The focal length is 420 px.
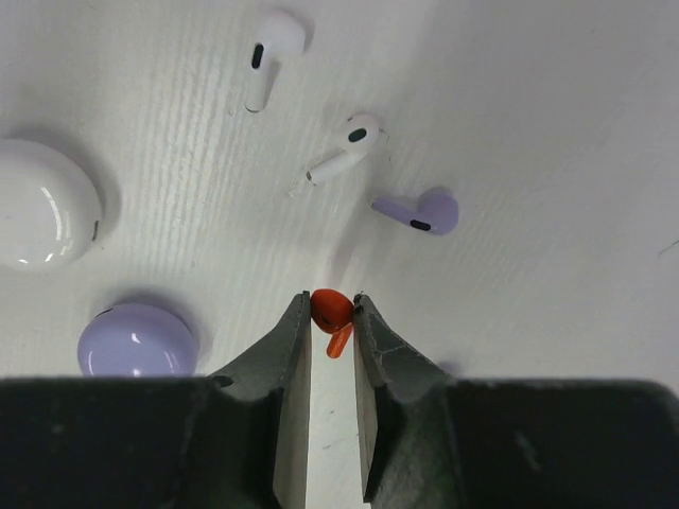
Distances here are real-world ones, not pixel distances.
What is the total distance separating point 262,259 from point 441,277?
76 millimetres

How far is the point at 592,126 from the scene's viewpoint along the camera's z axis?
0.152m

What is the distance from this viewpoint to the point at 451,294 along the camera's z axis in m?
0.180

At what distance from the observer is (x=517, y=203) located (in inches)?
6.43

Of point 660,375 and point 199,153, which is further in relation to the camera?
point 660,375

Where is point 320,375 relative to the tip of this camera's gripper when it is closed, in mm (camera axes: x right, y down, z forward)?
(-7, 41, 49)

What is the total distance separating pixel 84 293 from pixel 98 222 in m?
0.041

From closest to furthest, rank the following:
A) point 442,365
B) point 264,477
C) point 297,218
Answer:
point 264,477 < point 297,218 < point 442,365

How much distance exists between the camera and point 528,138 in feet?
0.503

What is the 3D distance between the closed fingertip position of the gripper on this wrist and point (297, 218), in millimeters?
38

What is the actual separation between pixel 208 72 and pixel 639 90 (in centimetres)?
15.3

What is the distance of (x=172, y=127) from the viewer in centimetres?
15.0

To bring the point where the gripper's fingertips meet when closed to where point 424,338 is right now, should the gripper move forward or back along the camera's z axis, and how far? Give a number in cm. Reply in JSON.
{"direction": "forward", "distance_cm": 4.0}

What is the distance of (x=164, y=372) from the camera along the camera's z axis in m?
0.174

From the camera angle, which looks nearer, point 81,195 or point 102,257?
point 81,195

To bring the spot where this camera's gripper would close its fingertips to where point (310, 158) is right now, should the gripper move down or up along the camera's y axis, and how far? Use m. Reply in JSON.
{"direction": "up", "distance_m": 0.053}

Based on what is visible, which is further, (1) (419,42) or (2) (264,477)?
(1) (419,42)

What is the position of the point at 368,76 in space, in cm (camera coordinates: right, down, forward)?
(1.0, -6.3, 14.4)

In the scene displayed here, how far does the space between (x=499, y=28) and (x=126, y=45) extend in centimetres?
12.6

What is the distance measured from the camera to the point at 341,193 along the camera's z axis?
0.161 meters

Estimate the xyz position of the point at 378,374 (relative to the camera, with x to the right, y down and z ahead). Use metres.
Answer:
(0.007, 0.022, 0.078)

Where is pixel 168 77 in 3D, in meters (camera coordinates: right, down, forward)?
(-0.060, -0.062, 0.144)

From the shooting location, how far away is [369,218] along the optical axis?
166 millimetres

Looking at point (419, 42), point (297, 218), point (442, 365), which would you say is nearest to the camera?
point (419, 42)

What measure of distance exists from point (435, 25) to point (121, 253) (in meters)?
0.148

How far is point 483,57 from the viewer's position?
0.466ft

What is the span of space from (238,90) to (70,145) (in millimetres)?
67
